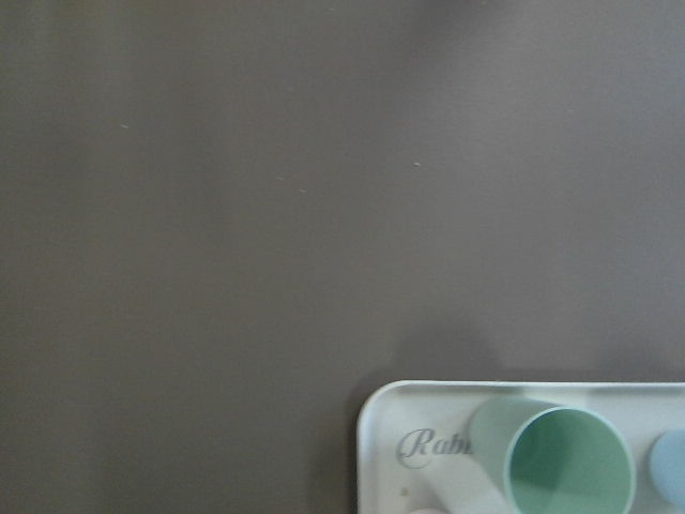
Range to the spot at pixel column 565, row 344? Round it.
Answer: About 38 centimeters from the camera.
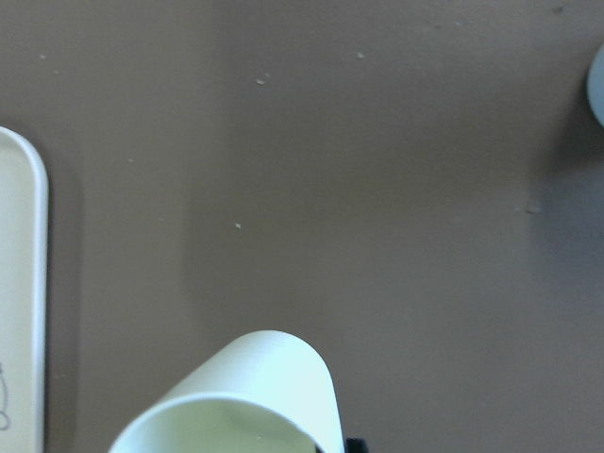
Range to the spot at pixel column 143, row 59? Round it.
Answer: About 24 centimeters from the camera.
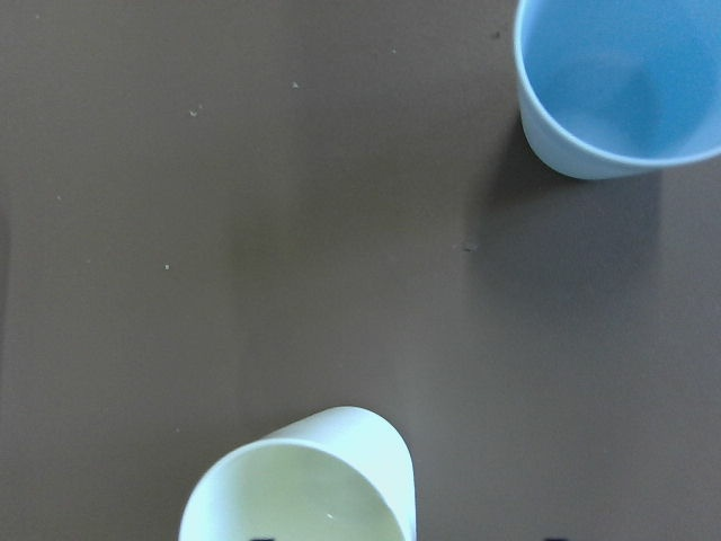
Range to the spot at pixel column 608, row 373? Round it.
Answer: About 22 centimeters from the camera.
